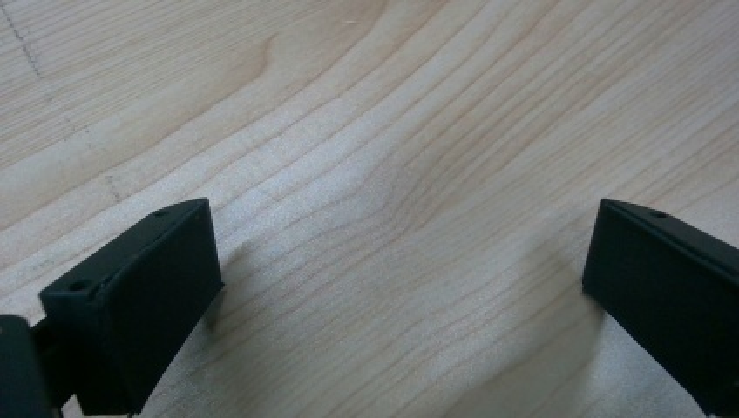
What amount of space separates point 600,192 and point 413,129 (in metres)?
0.057

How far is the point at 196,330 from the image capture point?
9.5 centimetres

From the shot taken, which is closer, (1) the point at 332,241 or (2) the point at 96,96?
(1) the point at 332,241

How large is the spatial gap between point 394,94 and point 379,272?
0.059 meters

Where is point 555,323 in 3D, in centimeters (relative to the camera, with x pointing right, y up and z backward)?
(4.6, -2.9, -9.4)

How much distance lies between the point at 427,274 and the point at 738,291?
0.059 metres

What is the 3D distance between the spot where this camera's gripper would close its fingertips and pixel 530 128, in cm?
5.2

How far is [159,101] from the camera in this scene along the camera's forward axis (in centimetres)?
12.3

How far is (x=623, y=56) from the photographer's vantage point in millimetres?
129

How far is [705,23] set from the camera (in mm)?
134

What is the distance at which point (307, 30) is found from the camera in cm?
13.5

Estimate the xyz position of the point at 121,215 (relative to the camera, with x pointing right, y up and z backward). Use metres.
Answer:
(-0.071, -0.002, -0.107)

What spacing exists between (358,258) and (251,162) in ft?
0.144

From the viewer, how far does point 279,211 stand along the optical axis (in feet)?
0.351

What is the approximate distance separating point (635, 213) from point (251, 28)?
0.131m

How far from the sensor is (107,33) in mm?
135

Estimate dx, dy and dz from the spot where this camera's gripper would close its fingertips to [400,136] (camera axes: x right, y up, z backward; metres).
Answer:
(0.000, 0.030, -0.003)

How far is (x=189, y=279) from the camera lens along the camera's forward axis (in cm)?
7.6

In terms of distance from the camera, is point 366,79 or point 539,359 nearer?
point 539,359

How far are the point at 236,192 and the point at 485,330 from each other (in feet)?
0.254

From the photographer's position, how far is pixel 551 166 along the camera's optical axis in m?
0.112

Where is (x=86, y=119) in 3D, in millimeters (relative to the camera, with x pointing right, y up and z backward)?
(-91, 29, -120)

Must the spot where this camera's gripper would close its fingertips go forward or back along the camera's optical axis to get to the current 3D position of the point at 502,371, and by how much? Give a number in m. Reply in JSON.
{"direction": "back", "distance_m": 0.023}

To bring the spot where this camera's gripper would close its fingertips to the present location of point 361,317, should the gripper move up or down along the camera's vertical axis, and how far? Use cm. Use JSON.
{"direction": "down", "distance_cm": 2.0}
